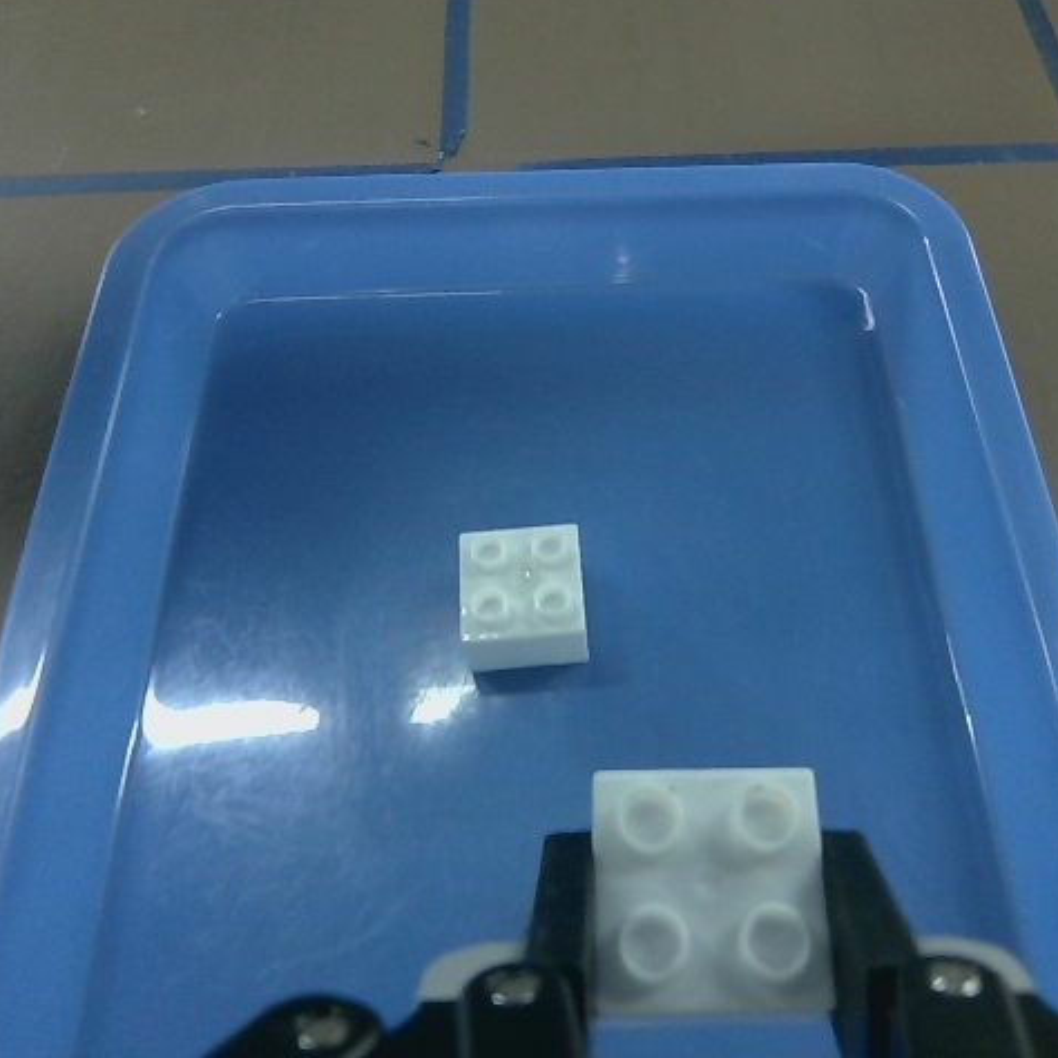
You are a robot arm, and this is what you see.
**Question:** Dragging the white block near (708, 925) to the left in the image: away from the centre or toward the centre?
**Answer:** toward the centre

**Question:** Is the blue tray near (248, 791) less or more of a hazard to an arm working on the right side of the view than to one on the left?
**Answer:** less

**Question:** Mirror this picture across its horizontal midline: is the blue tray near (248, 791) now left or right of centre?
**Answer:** left

